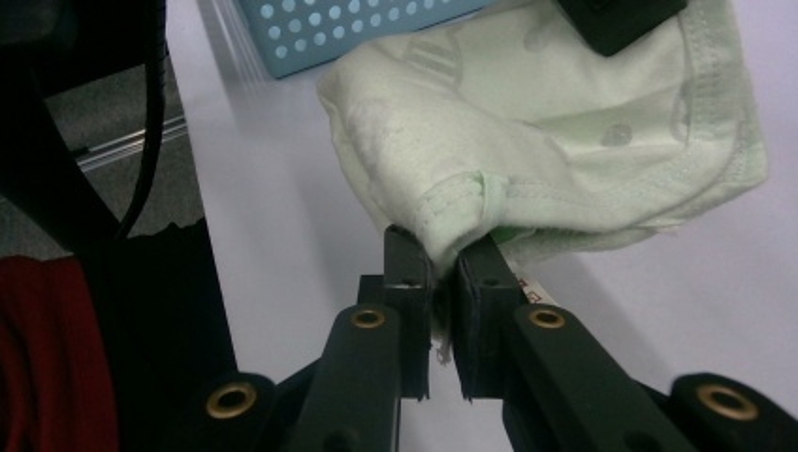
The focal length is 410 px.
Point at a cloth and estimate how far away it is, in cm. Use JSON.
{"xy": [546, 145], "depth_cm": 12.0}
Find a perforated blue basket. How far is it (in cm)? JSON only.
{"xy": [305, 32], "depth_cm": 28.7}
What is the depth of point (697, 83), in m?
0.107
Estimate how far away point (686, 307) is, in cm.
19.1
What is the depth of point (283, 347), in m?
0.199
